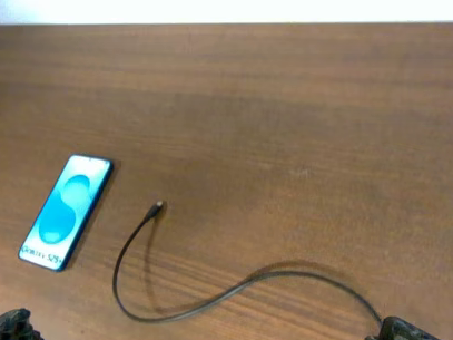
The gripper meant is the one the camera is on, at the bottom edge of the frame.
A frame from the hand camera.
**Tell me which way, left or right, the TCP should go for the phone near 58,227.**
The answer is left.

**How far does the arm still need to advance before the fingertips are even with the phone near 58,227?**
About 33.2cm.

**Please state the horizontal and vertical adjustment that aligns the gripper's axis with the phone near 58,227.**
You'd move 19.3cm to the left and 15.4cm down.

